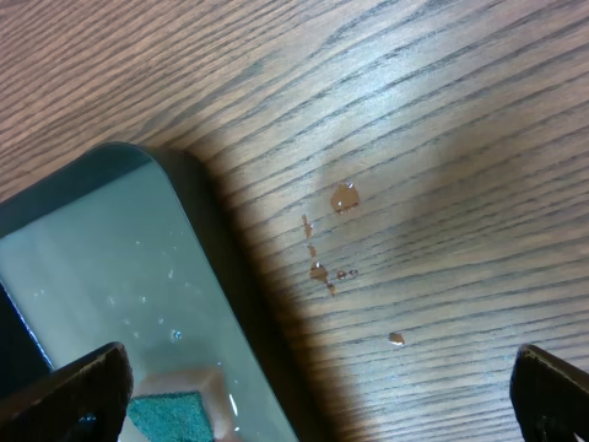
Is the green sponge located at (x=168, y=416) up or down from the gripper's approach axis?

down

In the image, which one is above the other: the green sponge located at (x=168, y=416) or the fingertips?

the fingertips

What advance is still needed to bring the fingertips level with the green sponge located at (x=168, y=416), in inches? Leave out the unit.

3.2

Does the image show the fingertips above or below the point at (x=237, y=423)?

above

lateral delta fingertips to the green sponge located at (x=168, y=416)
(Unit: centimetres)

left by 8.4

